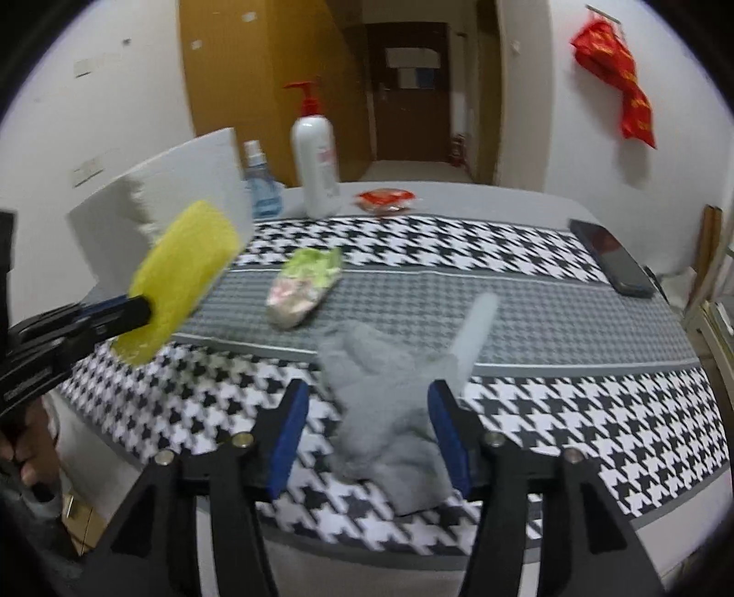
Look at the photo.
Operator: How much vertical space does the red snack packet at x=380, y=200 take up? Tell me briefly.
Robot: It's 2.6 cm tall.
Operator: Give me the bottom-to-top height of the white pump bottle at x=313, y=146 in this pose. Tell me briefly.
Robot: It's 15.3 cm tall.
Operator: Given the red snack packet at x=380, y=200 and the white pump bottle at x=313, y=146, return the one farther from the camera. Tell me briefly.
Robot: It's the red snack packet.
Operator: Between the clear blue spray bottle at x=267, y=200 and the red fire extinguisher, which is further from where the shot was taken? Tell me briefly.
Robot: My answer is the red fire extinguisher.
